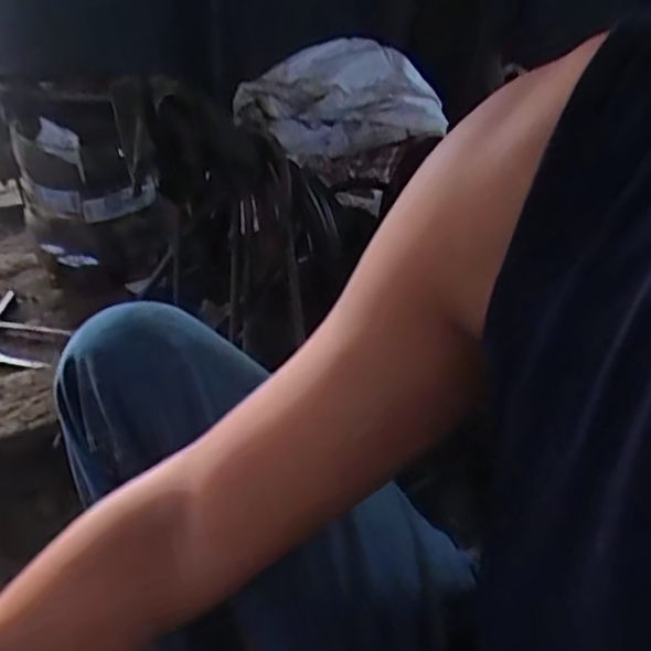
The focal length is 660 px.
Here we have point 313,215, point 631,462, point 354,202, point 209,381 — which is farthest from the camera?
point 354,202

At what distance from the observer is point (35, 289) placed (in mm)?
1180

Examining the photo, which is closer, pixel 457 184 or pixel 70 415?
pixel 457 184

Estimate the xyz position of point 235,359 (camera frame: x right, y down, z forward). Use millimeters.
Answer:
(-64, 24, 464)

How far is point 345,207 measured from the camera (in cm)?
123.7

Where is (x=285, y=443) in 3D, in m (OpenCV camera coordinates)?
(-0.020, 0.059, 0.329)

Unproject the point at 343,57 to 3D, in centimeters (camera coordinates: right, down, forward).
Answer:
(3.0, -44.8, 110.1)

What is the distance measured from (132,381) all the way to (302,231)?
1.358 ft

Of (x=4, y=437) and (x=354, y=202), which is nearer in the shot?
(x=4, y=437)

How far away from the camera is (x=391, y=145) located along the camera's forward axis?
3.821ft

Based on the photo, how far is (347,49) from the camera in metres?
1.086

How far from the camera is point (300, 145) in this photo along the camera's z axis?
1226mm

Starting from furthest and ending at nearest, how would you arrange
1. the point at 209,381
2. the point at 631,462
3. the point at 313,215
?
the point at 313,215 → the point at 209,381 → the point at 631,462

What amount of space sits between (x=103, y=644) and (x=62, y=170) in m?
0.860

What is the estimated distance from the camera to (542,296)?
0.788 feet

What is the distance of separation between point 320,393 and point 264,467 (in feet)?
0.167

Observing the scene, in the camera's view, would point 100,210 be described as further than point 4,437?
Yes

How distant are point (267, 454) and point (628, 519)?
17.0cm

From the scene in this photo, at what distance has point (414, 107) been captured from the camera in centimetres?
107.1

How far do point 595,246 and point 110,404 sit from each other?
32.5 cm

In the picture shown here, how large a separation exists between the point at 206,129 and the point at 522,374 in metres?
0.601

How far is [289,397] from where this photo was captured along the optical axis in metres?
0.324

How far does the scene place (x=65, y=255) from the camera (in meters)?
1.104
